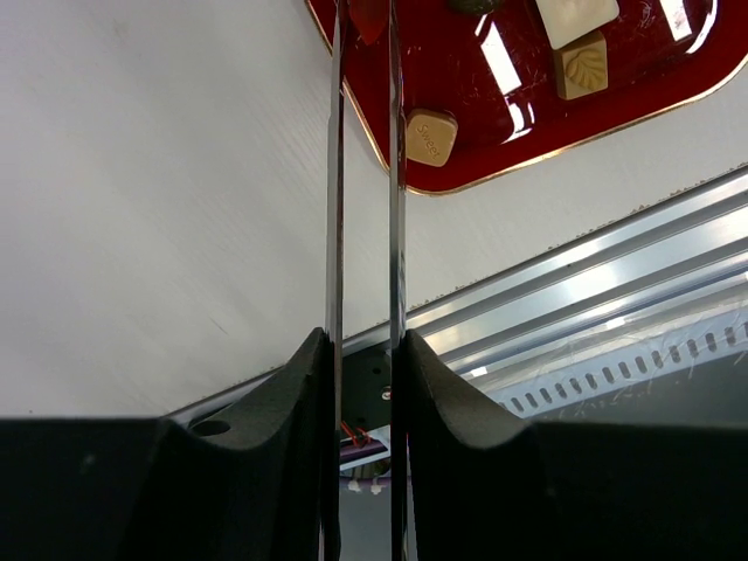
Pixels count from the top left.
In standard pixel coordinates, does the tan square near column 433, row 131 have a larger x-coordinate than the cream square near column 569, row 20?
no
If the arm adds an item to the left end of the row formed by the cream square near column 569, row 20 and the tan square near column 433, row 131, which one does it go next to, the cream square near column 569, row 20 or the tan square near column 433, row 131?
the tan square
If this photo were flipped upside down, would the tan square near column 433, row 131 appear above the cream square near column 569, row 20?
yes
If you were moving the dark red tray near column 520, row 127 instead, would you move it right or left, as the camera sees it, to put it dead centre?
left
